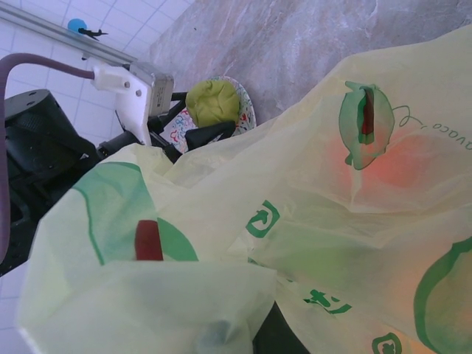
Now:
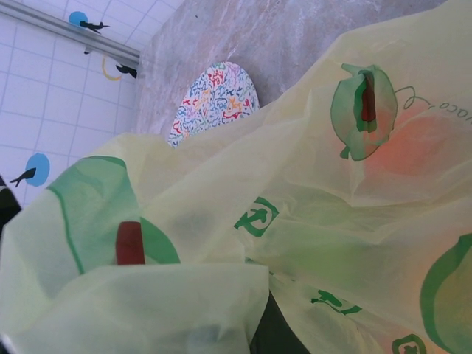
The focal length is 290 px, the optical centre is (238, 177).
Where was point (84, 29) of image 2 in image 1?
[82, 35]
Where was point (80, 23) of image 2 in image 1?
[79, 30]
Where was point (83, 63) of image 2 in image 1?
[81, 68]
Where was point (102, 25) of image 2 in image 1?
[100, 32]
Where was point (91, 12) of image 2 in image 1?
[90, 20]
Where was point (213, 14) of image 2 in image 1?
[212, 28]
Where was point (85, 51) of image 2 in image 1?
[83, 58]
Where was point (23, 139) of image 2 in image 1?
hidden
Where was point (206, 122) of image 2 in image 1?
hidden
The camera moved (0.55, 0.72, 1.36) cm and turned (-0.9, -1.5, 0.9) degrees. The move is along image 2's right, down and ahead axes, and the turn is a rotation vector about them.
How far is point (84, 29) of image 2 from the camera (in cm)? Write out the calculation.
Same point in image 1: (82, 35)
Lens distortion: small
Without the rotation = (82, 35) rotated by (0.9, 1.5, -0.9) degrees = (88, 34)
Parallax in y = 34 - 29 = 5 px, too small to triangulate
Depth by eye ≈ 76.2 cm
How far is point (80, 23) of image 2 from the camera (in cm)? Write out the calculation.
Same point in image 1: (79, 30)
Lens distortion: small
Without the rotation = (79, 30) rotated by (0.9, 1.5, -0.9) degrees = (85, 29)
Parallax in y = 29 - 23 = 6 px, too small to triangulate
Depth by eye ≈ 74.1 cm
